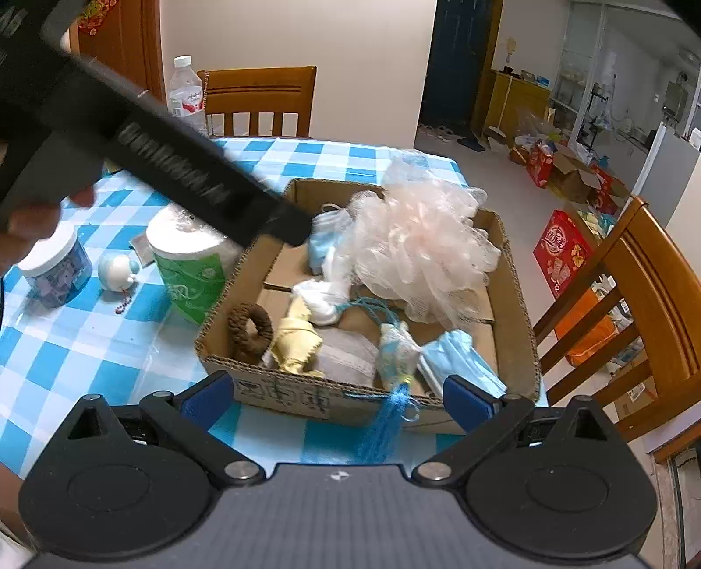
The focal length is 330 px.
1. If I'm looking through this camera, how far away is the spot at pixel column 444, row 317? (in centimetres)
28
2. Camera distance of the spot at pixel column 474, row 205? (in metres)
0.26
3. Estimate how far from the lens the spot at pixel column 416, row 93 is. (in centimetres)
174
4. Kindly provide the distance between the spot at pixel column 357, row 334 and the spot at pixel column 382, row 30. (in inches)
80
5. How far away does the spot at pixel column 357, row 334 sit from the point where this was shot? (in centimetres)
29
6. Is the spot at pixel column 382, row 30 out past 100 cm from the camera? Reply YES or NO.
YES
